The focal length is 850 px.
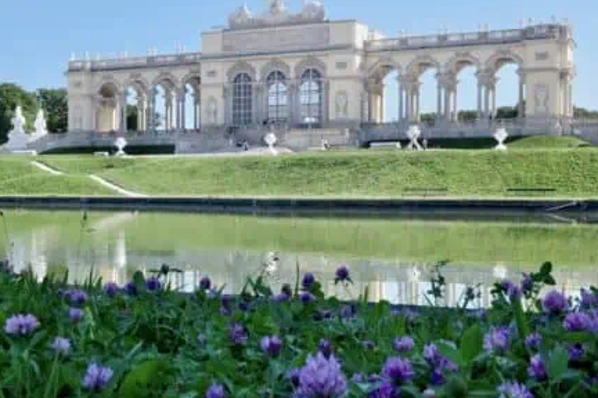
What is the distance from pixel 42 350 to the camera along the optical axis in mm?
2821

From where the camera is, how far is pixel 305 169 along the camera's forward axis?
3638 centimetres

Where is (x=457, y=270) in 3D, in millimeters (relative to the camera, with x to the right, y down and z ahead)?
(2043, 920, 10995)

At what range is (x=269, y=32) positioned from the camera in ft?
199

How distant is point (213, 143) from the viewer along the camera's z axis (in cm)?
5639

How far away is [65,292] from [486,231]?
47.2ft

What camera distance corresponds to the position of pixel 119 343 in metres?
2.97

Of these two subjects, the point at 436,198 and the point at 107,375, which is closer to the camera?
the point at 107,375

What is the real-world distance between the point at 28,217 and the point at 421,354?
70.4 feet

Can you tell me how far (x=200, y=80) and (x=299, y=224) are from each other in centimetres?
4720

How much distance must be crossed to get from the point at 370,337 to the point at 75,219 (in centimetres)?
1987

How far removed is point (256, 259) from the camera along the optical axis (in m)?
12.3

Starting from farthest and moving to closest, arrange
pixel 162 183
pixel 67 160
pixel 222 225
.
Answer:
pixel 67 160 > pixel 162 183 > pixel 222 225

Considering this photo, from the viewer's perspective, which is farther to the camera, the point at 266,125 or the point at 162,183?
the point at 266,125

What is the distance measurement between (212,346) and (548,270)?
170cm

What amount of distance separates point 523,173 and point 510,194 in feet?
10.6

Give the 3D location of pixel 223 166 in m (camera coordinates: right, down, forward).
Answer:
(-3.42, -1.47, 38.34)

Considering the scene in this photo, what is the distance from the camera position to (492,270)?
11063 mm

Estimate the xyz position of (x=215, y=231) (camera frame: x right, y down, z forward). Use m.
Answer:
(-1.73, 0.67, 17.45)

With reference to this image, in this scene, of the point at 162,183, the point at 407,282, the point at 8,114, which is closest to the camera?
the point at 407,282

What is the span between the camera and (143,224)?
19.7m

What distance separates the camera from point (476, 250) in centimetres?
1366

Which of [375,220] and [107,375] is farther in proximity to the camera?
[375,220]
